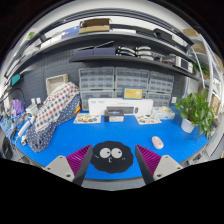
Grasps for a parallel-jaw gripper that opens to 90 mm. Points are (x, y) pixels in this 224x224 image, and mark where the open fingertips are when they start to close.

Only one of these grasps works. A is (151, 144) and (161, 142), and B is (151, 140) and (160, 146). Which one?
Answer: A

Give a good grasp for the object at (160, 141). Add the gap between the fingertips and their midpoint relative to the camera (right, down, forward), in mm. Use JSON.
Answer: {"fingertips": [[150, 146], [164, 146]], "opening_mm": 86, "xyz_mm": [258, 196, 420]}

